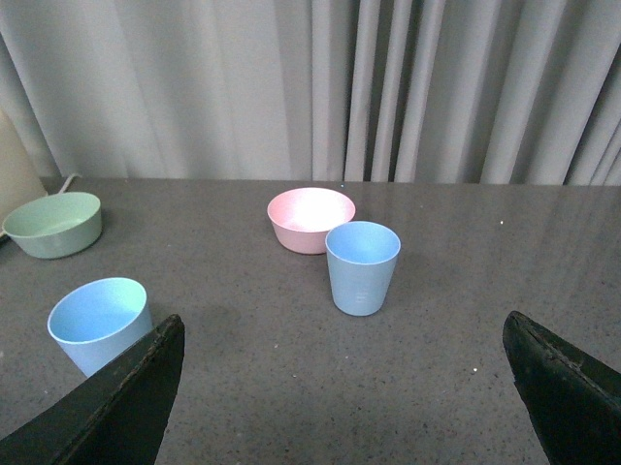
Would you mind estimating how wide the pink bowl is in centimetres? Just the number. 10.5
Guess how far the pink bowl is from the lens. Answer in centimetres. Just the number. 57.8
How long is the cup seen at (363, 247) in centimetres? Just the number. 10.3
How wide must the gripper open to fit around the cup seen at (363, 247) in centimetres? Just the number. 6.6
